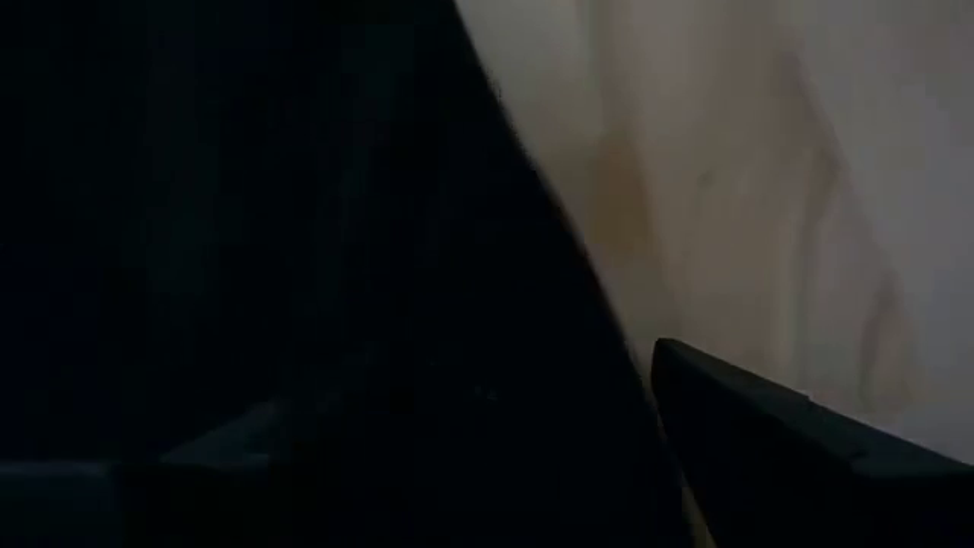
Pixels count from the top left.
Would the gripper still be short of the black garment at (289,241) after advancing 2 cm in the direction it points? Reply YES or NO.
YES
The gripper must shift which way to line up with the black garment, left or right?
left
